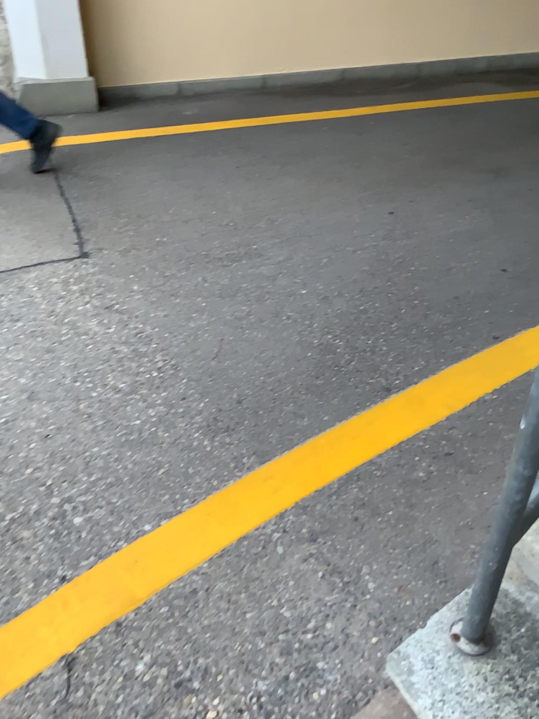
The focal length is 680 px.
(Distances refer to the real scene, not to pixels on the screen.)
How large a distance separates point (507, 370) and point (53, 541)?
1407mm

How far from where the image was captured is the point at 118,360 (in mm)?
2212

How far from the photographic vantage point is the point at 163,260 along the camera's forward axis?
9.14 ft

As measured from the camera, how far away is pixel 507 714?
46.4 inches

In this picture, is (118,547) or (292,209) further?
(292,209)

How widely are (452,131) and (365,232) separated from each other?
170 centimetres

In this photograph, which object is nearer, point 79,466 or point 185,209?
point 79,466

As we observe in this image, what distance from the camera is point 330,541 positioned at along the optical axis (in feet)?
5.27

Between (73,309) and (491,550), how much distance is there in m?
1.80

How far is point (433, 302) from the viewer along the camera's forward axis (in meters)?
2.49

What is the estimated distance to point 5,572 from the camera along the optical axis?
158 cm

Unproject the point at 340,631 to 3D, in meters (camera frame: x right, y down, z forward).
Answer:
(0.15, 0.56, 1.42)

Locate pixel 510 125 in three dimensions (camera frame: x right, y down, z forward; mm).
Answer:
(1578, -1529, 4406)

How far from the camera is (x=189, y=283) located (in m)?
2.63

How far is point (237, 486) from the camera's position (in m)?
1.76

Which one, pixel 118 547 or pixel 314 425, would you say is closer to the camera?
pixel 118 547

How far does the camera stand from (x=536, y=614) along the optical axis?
132cm

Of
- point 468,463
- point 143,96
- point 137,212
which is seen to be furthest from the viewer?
point 143,96

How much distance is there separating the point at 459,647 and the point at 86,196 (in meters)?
2.80

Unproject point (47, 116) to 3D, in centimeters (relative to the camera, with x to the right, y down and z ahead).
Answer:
(-143, -157, 439)

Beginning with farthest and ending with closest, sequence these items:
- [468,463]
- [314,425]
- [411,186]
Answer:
[411,186], [314,425], [468,463]

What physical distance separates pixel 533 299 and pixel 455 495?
1.11 metres

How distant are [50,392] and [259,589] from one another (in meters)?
0.96
